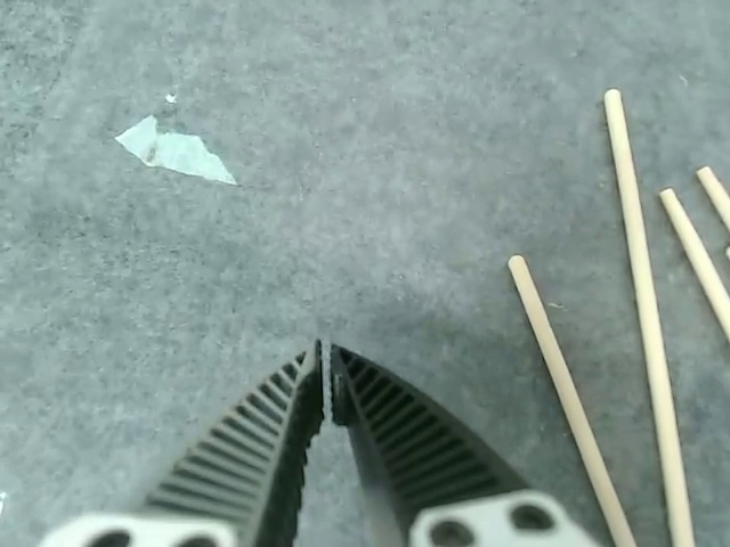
- Can you tell how far the pale scrap at pixel x=175, y=152 is from the camera?
A: 16.3 centimeters B: 8.2 centimeters C: 4.2 centimeters D: 2.1 centimeters
- A
- Can you tell how far the spot at x=706, y=68 is from the camera?
A: 8.8 centimeters B: 17.2 centimeters C: 4.5 centimeters
- B
- Under 37 centimeters from the camera, the spot at x=454, y=162?
A: Yes B: No
- A
- What is the true 3D distance from the pale scrap at pixel x=175, y=152 to the spot at x=553, y=313?
A: 12.8 centimeters B: 31.5 centimeters C: 49.4 centimeters D: 20.1 centimeters
- A
- i need the depth for the spot at x=593, y=458
A: 15.1 centimeters B: 32.6 centimeters
- A
- Distance of the spot at x=613, y=254 from the lens?
A: 16.3 centimeters B: 25.8 centimeters C: 64.1 centimeters D: 40.6 centimeters
- A
